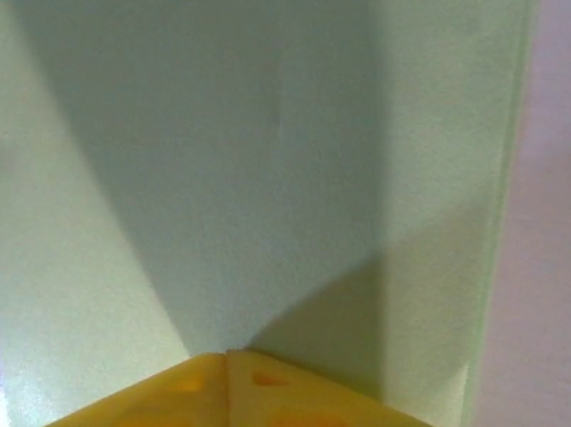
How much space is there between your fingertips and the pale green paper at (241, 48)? 55 mm.
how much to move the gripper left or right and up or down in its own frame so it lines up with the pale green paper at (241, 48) 2 mm to the right / 54 mm up.
